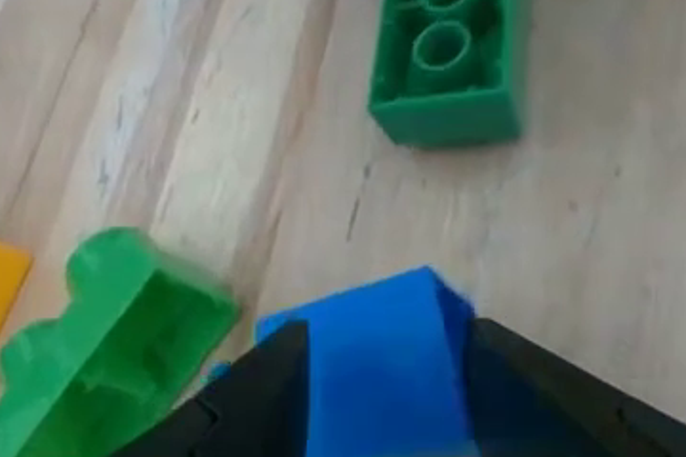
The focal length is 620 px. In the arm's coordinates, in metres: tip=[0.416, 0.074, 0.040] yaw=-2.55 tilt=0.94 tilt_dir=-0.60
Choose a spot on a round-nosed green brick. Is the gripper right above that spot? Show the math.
Round-nosed green brick: pixel (103, 366)
Going straight down, the gripper lands at: (390, 346)
Gap right in the picture ≈ -0.073 m
Gap up in the picture ≈ 0.006 m, after correcting for the viewing angle (in raw pixels, the point is below the landing spot)
Picture right, in the arm's axes = (cos(yaw), sin(yaw)) = (cos(-2.55), sin(-2.55)) = (-0.830, -0.558)
Picture up, in the arm's axes = (-sin(yaw), cos(yaw)) = (0.558, -0.830)
Move = gap right × picture right + gap up × picture up = -0.073 × (-0.830, -0.558) + 0.006 × (0.558, -0.830) = (0.064, 0.036) m
Target = tip + move = (0.416, 0.074) + (0.064, 0.036) = (0.480, 0.110) m
Length of the move = √(0.064² + 0.036²) = 0.073 m
Lined up (within 0.02 m)? 0.073 ≥ 0.02, so no
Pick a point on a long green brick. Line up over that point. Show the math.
Long green brick: pixel (446, 16)
Going straight down, the gripper lands at: (390, 346)
Gap right in the picture ≈ 0.017 m
Gap up in the picture ≈ 0.077 m
Picture right, in the arm's axes = (cos(yaw), sin(yaw)) = (cos(-2.55), sin(-2.55)) = (-0.830, -0.558)
Picture up, in the arm's axes = (-sin(yaw), cos(yaw)) = (0.558, -0.830)
Move = gap right × picture right + gap up × picture up = 0.017 × (-0.830, -0.558) + 0.077 × (0.558, -0.830) = (0.029, -0.073) m
Target = tip + move = (0.416, 0.074) + (0.029, -0.073) = (0.445, 0.001) m
Length of the move = √(0.029² + (-0.073)²) = 0.079 m
Lined up already (within 0.02 m)? 0.079 ≥ 0.02, so no
